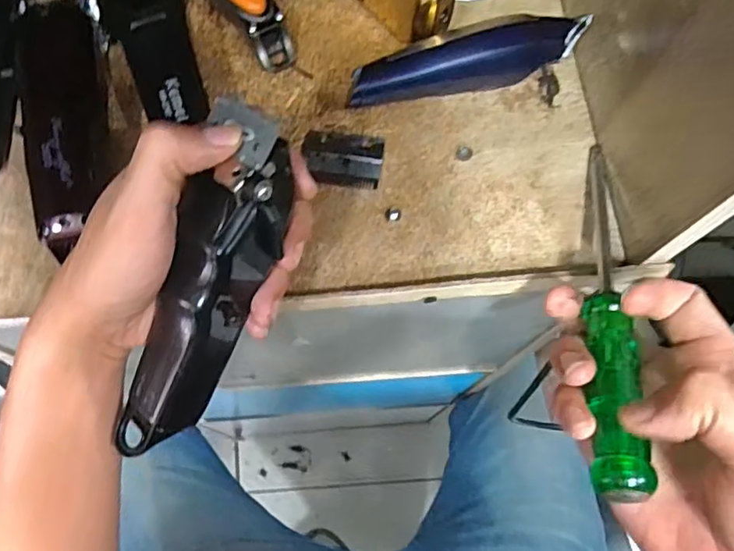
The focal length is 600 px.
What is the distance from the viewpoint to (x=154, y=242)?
0.245 metres

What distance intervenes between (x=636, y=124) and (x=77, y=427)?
0.322 metres

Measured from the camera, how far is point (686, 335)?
27.8cm

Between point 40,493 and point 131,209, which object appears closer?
point 131,209

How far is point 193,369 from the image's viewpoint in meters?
0.286

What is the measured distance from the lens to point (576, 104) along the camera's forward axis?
36.6 cm

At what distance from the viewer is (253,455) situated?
1128 millimetres

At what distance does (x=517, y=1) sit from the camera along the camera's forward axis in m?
0.389

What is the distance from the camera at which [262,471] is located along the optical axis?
1124 millimetres

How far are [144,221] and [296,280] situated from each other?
10.7cm

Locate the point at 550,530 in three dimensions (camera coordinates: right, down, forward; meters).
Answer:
(0.178, 0.248, 0.603)

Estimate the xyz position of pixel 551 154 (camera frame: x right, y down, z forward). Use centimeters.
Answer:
(10.5, -7.0, 35.6)

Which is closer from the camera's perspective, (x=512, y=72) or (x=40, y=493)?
(x=40, y=493)

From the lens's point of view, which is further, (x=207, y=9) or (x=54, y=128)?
(x=207, y=9)

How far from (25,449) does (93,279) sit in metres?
0.103

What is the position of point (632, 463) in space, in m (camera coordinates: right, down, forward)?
(0.111, 0.079, 0.262)

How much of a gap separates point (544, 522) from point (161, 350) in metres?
0.466

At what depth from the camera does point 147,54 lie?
0.328m

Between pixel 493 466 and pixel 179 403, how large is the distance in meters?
0.466

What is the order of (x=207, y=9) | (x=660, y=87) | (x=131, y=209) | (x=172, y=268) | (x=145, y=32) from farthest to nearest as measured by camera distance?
(x=207, y=9), (x=145, y=32), (x=660, y=87), (x=172, y=268), (x=131, y=209)

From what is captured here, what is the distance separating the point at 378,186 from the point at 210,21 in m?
0.160

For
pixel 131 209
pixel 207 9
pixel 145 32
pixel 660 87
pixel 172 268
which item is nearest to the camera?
pixel 131 209

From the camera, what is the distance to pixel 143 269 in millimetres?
249
